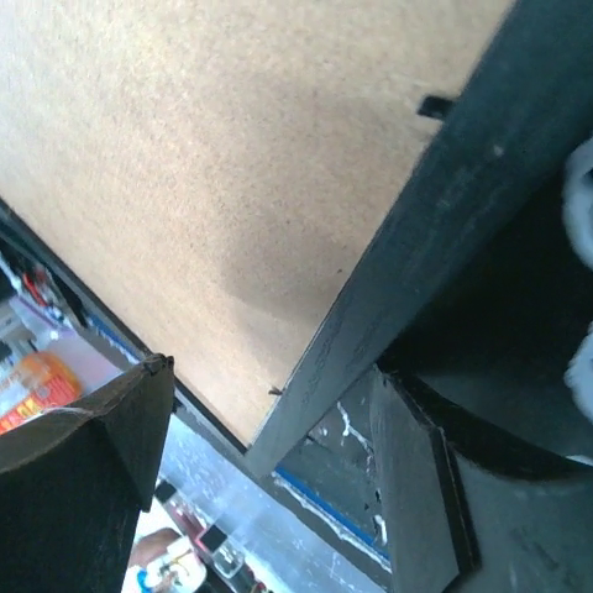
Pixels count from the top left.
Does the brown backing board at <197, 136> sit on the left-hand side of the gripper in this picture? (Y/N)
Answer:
Y
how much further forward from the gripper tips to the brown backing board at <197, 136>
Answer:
About 3.8 cm
